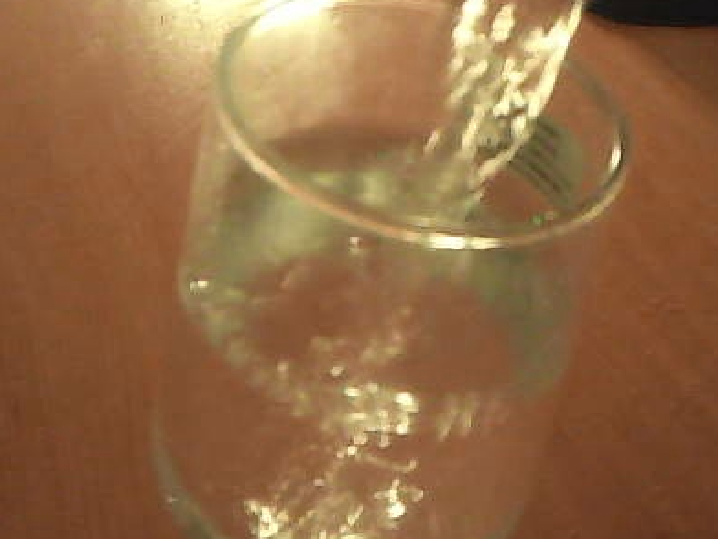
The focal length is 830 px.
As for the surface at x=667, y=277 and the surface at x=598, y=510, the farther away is the surface at x=667, y=277.
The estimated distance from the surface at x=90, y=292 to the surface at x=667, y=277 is 28.5 centimetres.
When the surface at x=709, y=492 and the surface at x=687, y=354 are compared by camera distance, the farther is the surface at x=687, y=354.
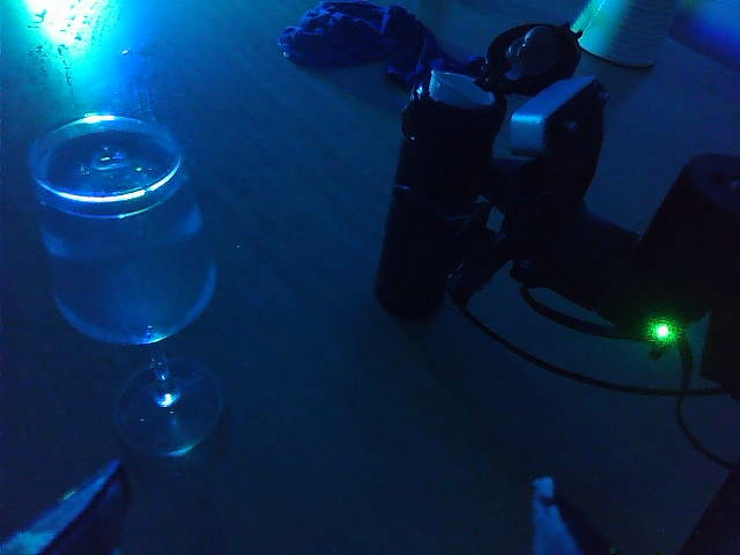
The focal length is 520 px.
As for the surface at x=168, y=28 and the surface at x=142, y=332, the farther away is the surface at x=168, y=28.
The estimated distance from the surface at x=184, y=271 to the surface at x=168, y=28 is 60.7 centimetres.
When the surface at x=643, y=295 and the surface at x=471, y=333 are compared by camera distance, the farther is the surface at x=471, y=333.
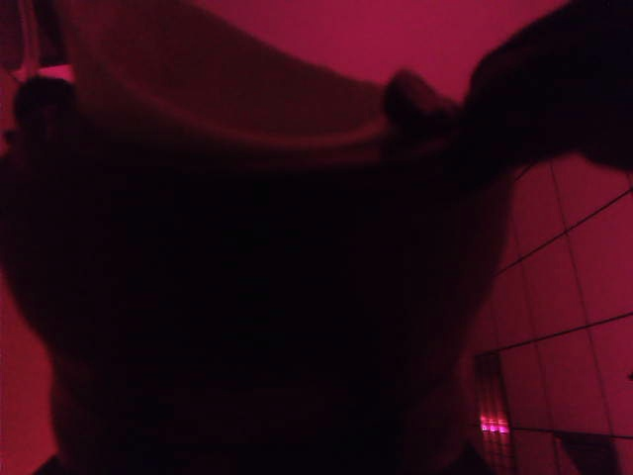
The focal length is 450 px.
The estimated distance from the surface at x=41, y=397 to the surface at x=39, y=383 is 1.7 centimetres.
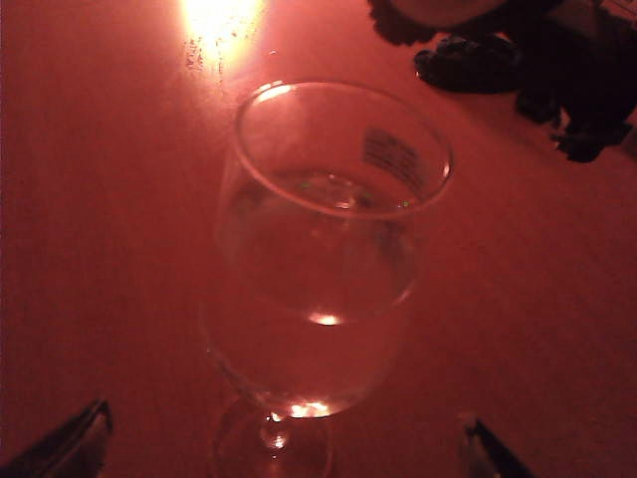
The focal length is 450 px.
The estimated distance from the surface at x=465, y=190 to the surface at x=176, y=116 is 31.2 centimetres.
